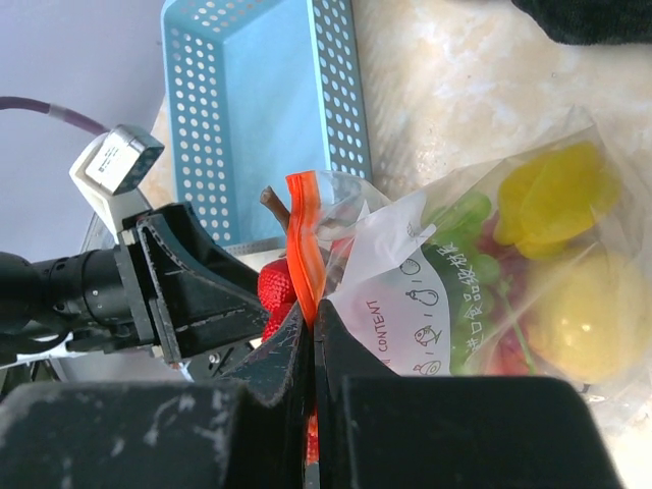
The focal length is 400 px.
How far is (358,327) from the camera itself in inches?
5.78

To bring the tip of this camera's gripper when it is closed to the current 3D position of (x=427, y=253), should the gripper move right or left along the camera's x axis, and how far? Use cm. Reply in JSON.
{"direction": "right", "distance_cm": 5.0}

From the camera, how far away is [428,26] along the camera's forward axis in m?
0.348

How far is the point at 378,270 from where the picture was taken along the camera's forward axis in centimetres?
15.8

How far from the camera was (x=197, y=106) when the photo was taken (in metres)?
0.467

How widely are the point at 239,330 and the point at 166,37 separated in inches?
14.14

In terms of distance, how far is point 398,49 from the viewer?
36.5 centimetres

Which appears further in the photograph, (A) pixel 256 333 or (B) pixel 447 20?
(B) pixel 447 20

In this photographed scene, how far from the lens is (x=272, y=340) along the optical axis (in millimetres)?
100

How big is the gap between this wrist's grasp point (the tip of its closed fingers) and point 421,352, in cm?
4.9

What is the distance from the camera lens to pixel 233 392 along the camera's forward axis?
3.3 cm

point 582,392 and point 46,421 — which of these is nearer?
point 46,421

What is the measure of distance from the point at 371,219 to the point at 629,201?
0.674 feet

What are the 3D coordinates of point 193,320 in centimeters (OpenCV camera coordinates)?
(-9.1, 5.0, 27.3)

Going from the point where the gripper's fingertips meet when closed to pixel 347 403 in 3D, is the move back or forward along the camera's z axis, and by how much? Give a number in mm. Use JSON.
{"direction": "back", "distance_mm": 115}

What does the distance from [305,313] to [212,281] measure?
0.161m

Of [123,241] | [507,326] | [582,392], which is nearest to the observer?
[507,326]

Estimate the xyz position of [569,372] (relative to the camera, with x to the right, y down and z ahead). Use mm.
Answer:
(155, 79, 250)

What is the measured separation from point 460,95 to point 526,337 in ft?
0.671

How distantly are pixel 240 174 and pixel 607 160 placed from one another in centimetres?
37.0

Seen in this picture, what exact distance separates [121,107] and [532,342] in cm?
66.1

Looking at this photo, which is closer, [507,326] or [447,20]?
[507,326]

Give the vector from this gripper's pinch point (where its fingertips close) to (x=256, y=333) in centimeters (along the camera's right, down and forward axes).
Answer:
(-4.6, 4.1, 13.6)

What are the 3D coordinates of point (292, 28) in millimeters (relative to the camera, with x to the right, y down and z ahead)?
(-36, -242, 436)

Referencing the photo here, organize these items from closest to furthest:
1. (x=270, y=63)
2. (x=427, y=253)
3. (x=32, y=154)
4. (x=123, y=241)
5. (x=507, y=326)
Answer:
(x=427, y=253), (x=507, y=326), (x=123, y=241), (x=270, y=63), (x=32, y=154)

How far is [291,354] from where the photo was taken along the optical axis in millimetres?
90

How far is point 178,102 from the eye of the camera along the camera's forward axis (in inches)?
17.70
